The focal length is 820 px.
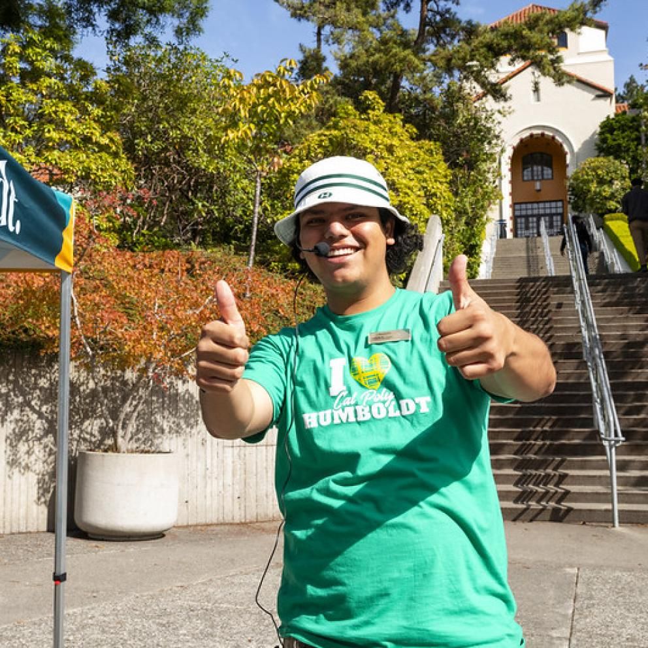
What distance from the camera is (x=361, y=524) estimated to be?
5.72 ft

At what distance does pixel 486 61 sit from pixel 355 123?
7.99 metres

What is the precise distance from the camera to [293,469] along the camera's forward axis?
1878mm

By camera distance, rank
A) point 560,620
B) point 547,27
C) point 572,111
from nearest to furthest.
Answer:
point 560,620 → point 547,27 → point 572,111

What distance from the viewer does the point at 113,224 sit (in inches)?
575

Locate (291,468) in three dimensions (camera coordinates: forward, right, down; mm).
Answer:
(1887, -75, 331)

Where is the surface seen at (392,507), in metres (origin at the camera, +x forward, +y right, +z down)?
(1.75, 0.15, 0.39)

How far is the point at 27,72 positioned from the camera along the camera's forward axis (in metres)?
14.0

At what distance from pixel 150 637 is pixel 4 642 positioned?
0.81 meters

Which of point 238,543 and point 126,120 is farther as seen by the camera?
point 126,120

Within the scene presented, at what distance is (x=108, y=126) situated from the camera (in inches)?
586

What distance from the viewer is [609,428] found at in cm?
906

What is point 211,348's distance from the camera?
165 cm

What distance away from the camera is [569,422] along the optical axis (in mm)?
10250

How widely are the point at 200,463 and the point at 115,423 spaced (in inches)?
41.0

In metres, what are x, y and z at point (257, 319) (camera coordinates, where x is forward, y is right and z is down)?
(8.70, -0.71, -0.04)

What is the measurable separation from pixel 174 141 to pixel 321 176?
14941mm

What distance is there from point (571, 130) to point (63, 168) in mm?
36262

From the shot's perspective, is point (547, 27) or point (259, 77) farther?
point (547, 27)

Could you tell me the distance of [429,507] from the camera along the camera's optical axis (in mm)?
1756

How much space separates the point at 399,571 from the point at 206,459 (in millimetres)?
7537

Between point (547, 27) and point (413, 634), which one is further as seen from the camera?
point (547, 27)

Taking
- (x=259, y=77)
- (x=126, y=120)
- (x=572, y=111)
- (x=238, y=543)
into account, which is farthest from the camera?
(x=572, y=111)
